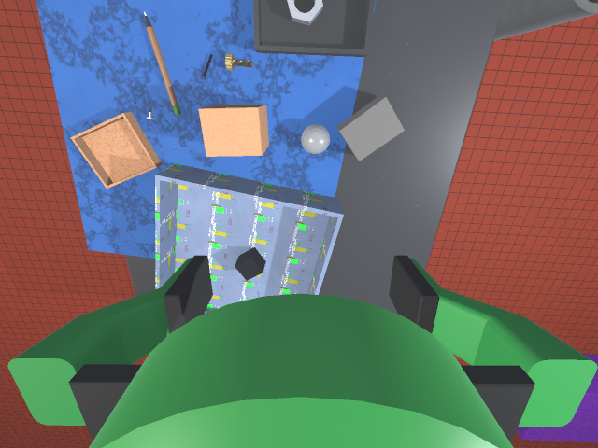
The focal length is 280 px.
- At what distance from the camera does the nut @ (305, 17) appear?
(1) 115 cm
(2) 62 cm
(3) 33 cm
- 3
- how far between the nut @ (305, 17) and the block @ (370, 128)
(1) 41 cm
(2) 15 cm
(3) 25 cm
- 2
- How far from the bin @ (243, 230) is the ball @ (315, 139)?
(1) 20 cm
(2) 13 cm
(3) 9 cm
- 1
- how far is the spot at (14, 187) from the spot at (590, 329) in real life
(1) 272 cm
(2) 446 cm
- 1
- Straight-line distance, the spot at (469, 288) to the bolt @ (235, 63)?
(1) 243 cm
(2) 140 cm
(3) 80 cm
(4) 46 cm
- 2
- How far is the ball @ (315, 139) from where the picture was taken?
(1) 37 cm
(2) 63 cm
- 1
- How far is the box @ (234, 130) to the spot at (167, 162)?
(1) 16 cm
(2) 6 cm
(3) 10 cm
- 1
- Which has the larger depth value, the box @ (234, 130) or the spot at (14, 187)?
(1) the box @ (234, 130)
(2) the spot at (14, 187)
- 2
